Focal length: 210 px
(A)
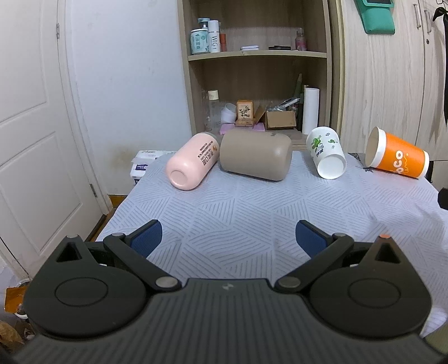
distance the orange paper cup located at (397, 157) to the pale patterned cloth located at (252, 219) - 30 centimeters
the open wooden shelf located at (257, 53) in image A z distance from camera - 58 centimeters
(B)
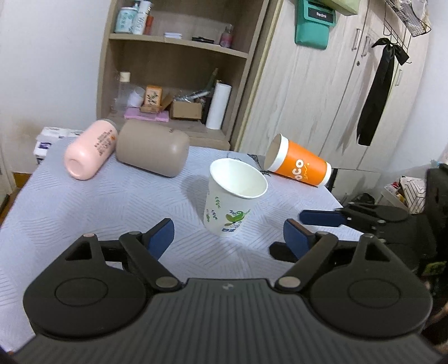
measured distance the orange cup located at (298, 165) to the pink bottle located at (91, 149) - 37 centimeters
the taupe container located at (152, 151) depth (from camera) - 30 centimeters
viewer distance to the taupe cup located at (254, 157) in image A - 31 centimeters
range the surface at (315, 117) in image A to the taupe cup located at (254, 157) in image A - 53 centimeters
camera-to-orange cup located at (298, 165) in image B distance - 40 centimeters
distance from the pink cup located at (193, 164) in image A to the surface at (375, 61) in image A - 65 centimeters
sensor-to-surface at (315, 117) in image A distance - 72 centimeters
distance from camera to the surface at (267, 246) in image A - 22 centimeters
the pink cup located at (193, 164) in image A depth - 31 centimeters
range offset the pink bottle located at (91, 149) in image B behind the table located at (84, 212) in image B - 4 centimeters
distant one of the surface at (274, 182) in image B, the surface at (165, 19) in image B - the surface at (165, 19) in image B
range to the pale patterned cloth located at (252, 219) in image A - 26 centimeters
